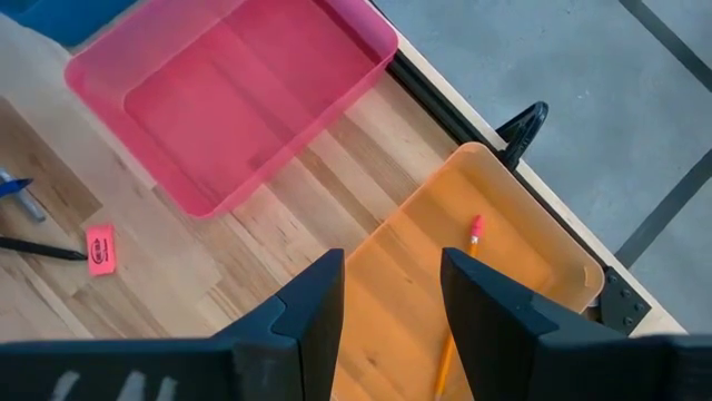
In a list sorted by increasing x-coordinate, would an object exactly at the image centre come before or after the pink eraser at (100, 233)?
after

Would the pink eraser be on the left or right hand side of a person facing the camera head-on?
right

